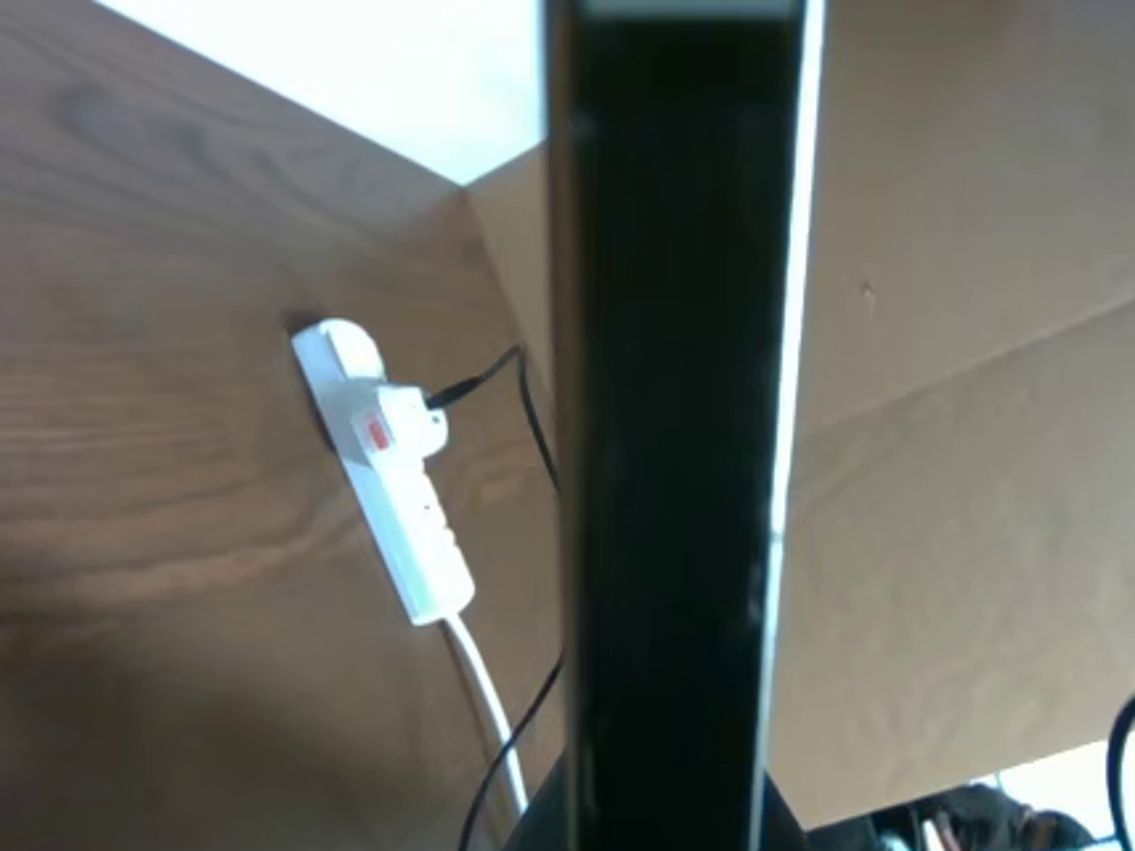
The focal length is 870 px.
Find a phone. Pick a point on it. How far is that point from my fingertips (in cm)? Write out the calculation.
Where the fingertips would meet: pixel (651, 783), depth ~ 9.5 cm
Phone: pixel (680, 454), depth ~ 4.9 cm
Forward = object depth - fingertip depth = 4.9 - 9.5 = -4.6 cm
Right of the fingertips ~ 0.2 cm
Down from the fingertips ~ -3.5 cm
Distance = sqrt(forward**2 + right**2 + down**2) = sqrt((-4.6)**2 + 0.2**2 + (-3.5)**2) = 5.8 cm
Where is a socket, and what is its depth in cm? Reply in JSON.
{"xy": [393, 475], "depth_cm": 55.3}
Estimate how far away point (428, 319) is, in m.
0.757
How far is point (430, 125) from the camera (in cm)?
81.0
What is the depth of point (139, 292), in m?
0.440
